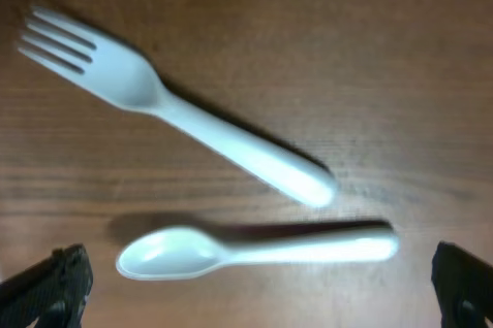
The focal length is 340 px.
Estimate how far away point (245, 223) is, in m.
0.188
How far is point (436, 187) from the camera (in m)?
0.199
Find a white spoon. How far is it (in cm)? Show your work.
Location: (177, 252)
Opposite edges: (119, 256), (397, 240)
Apparent size = sqrt((397 - 119)^2 + (256 - 240)^2) = 278 px
Physical size: about 16.0 cm
Depth = focal length * physical size / apparent size = 340 * 16.0 / 278 = 19.6 cm
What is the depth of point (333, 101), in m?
0.170
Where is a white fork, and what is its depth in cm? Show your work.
Location: (105, 68)
Opposite edges: (27, 23), (333, 196)
Apparent size = sqrt((333 - 27)^2 + (196 - 23)^2) = 352 px
Physical size: about 16.4 cm
Depth = focal length * physical size / apparent size = 340 * 16.4 / 352 = 15.8 cm
